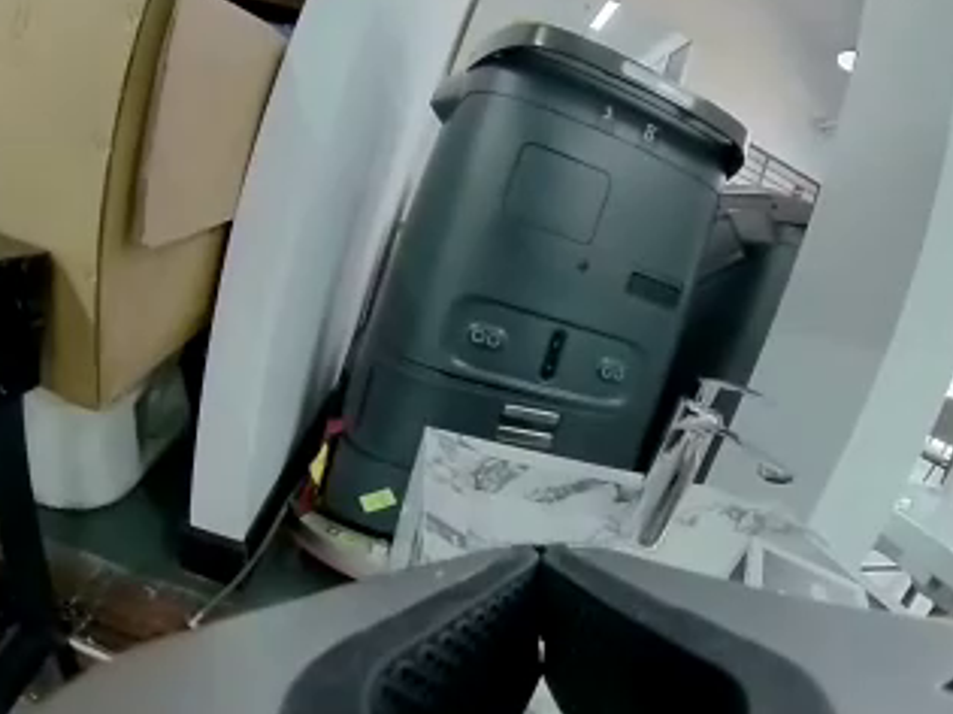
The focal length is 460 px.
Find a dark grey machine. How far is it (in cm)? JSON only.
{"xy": [530, 304], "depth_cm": 72.6}
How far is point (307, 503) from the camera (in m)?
0.770
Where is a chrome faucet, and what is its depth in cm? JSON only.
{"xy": [700, 422], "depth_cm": 39.0}
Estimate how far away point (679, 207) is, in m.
0.764
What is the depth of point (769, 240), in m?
0.980
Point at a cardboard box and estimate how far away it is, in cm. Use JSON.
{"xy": [143, 55], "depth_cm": 29.5}
